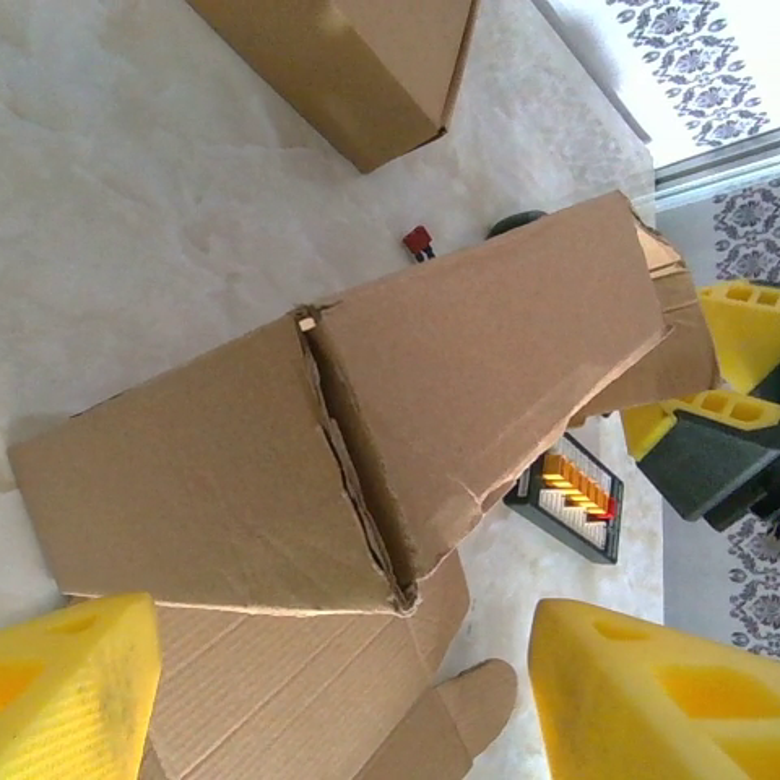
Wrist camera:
| TCP delta to the paper box at (303, 470) | 0.8 centimetres to the left, then 0.9 centimetres up, then 2.8 centimetres forward |
| L/R of the brown corrugated cardboard box at (371, 69) w.r.t. gripper | right |
| gripper approach distance the small cardboard box at (265, 697) | 11.3 centimetres |
| TCP correction for the small cardboard box at (265, 697) | 3.3 centimetres to the left, then 15.7 centimetres down |
| EE-frame vertical error the brown corrugated cardboard box at (371, 69) | 7.8 centimetres up |
